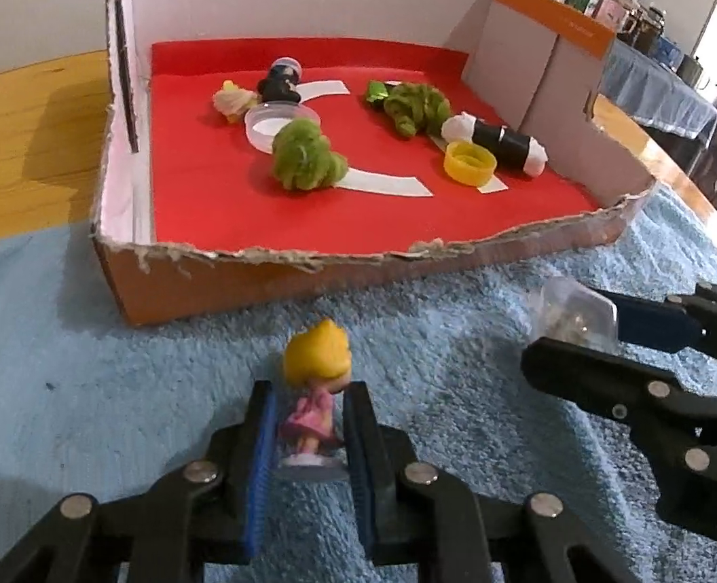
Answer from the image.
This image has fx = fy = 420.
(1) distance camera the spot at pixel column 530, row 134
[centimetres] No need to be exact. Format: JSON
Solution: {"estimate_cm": 28}
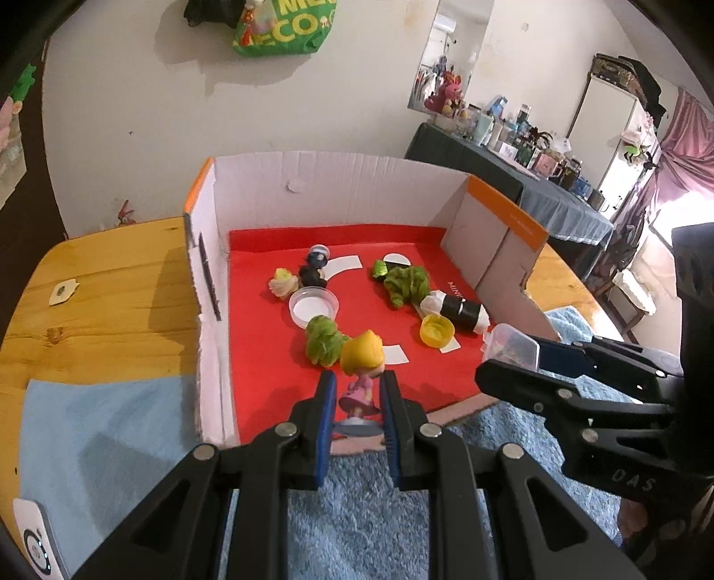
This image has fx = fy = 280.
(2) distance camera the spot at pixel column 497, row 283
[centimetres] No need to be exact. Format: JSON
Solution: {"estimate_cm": 27}
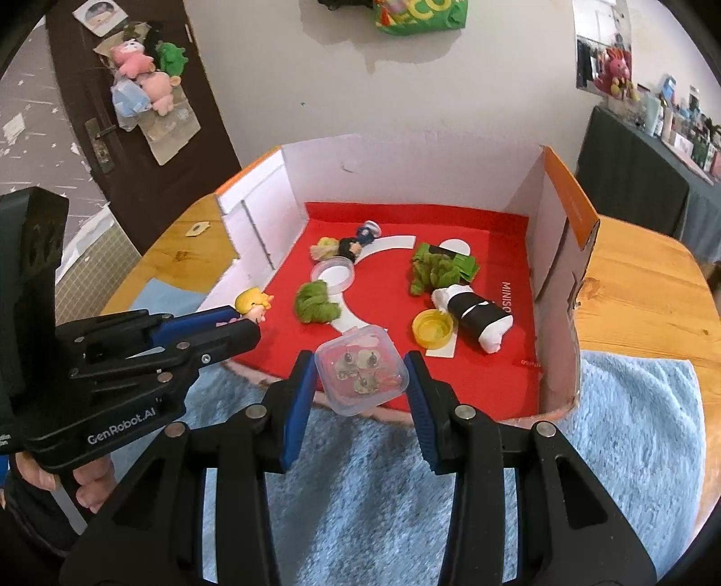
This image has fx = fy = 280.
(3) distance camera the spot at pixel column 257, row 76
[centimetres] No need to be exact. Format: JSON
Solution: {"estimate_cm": 101}
